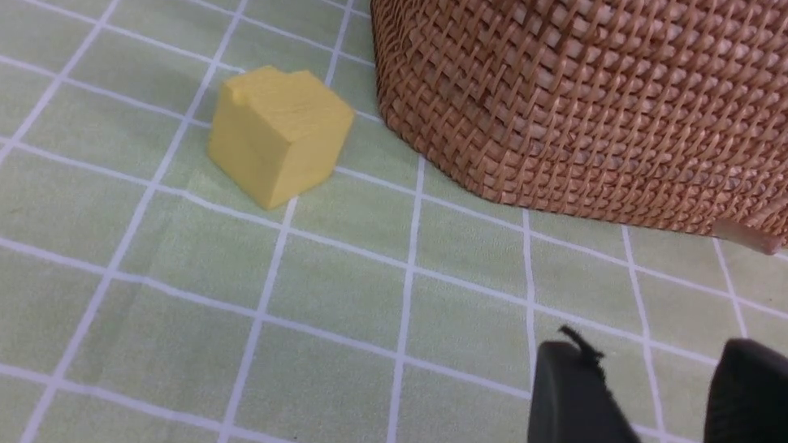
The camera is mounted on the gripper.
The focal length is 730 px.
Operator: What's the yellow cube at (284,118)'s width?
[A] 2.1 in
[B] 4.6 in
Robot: [A]
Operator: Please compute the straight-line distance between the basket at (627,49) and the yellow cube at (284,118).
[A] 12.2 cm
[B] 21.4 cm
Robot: [A]
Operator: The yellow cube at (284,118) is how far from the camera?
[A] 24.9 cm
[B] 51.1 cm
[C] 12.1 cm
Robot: [A]
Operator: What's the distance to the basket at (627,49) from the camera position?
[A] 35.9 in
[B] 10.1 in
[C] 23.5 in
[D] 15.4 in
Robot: [B]
